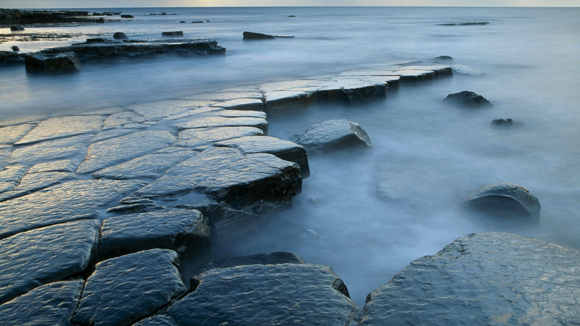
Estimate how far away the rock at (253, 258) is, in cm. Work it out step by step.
Edge pixels: (213, 263), (302, 258)
Physical size ≈ 36.6 cm
Size in pixels = sqrt((302 - 213)^2 + (263 - 258)^2) = 89 px
Focal length ≈ 380 px
Distance from the camera = focal length * physical size / size in pixels = 380 * 36.6 / 89 = 156.3 cm
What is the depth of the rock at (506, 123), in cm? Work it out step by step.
Edge pixels: (490, 123), (522, 122)
Physical size ≈ 31.6 cm
Size in pixels = sqrt((522 - 490)^2 + (123 - 122)^2) = 32 px
Distance from the camera = focal length * physical size / size in pixels = 380 * 31.6 / 32 = 375.2 cm
